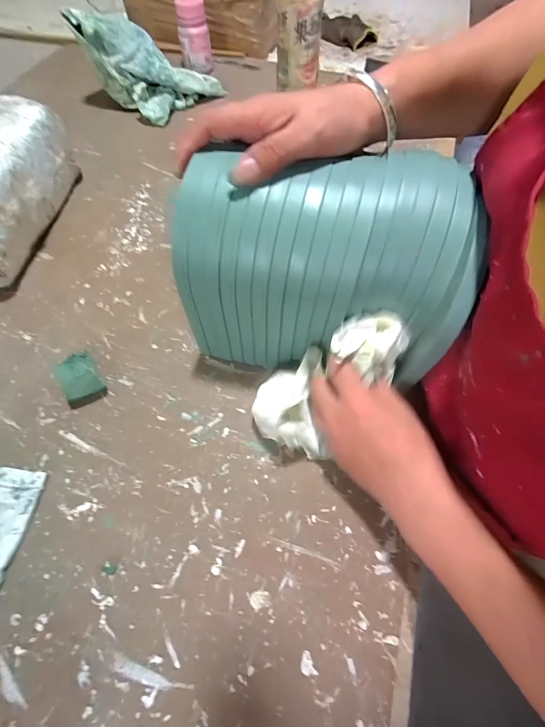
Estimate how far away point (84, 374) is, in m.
0.32
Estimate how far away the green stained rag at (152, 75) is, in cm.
54.4
